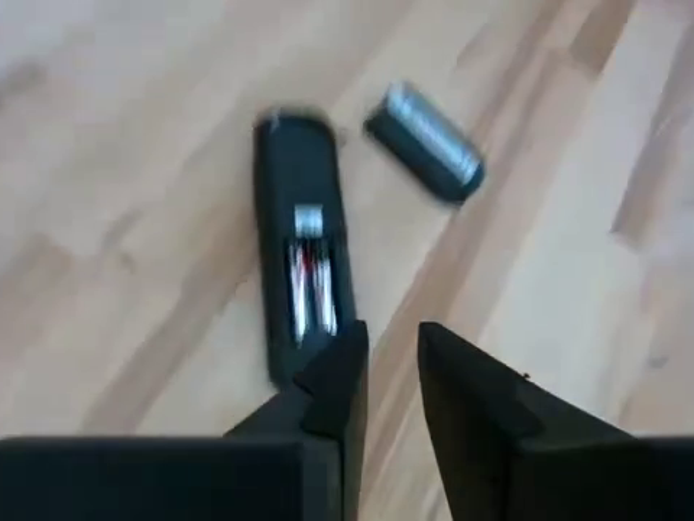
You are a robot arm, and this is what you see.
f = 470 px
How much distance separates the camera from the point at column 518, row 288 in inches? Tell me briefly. Somewhere near 10.4 inches.
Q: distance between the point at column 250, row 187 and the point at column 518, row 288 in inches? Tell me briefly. The distance is about 6.2 inches.
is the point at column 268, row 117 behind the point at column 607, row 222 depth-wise no
